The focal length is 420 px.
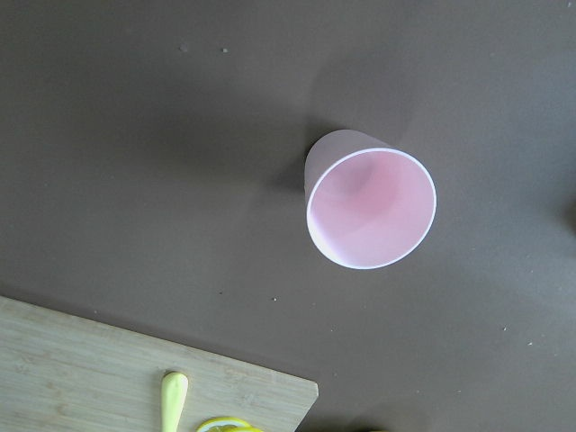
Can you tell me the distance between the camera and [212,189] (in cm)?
31.2

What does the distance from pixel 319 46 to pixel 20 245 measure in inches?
10.51

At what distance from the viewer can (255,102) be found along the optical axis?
287 mm

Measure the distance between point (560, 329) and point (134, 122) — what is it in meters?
0.434

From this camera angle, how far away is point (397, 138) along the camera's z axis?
0.308 meters

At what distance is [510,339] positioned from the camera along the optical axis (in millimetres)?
411

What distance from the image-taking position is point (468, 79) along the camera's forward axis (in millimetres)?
293

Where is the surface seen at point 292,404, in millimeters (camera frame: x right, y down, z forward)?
(3, 182, 399)

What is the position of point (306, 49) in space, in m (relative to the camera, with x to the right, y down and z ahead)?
(0.011, -0.109, 0.274)

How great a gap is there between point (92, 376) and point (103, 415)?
0.051m

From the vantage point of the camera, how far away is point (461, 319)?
15.48 inches

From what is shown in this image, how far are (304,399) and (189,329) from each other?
0.130 m

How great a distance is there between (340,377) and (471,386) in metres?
0.144

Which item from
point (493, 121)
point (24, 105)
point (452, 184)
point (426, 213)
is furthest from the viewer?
point (452, 184)

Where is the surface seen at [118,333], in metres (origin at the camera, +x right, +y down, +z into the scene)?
(-0.146, 0.102, 0.356)

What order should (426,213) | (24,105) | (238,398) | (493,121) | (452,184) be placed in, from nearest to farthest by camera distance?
(426,213), (24,105), (493,121), (452,184), (238,398)

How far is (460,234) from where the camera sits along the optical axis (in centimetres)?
35.1

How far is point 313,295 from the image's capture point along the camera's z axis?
0.365 metres

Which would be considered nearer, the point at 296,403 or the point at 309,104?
the point at 309,104

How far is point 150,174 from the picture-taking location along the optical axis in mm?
302

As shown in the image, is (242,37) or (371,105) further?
(371,105)
